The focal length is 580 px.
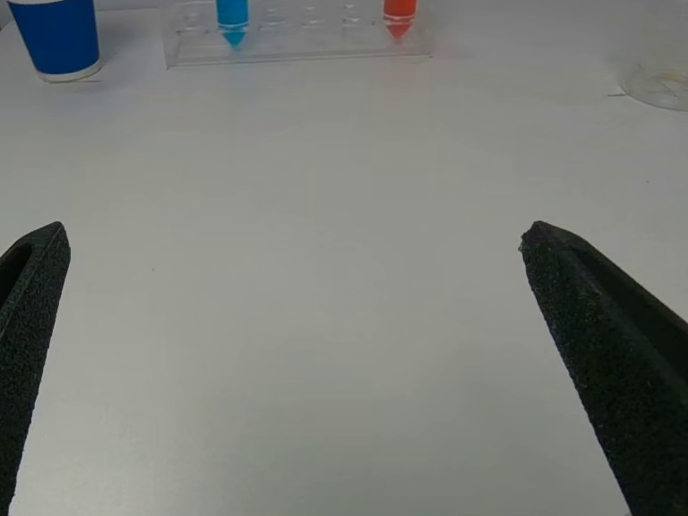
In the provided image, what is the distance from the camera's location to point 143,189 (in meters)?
0.364

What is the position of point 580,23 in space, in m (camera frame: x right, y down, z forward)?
(0.228, -0.230, 0.607)

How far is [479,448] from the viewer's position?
0.789 feet

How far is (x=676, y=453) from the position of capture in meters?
0.083

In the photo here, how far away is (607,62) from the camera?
53.8 cm

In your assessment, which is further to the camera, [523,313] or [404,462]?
[523,313]

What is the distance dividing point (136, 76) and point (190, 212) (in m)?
0.221

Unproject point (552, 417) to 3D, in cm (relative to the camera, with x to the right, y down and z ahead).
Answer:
(8.4, 6.6, 25.5)

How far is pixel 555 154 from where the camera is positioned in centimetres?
41.5

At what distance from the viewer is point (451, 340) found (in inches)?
11.11

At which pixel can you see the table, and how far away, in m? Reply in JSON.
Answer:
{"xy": [265, 205], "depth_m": 0.356}

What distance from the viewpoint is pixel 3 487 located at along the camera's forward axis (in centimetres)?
8.0

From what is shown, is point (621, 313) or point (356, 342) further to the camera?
point (356, 342)

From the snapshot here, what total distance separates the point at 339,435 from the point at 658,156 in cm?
30.9

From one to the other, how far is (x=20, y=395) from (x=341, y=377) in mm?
185

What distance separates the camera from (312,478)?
22.4 centimetres

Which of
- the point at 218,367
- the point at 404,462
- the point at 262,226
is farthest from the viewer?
the point at 262,226

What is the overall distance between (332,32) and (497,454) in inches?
16.53
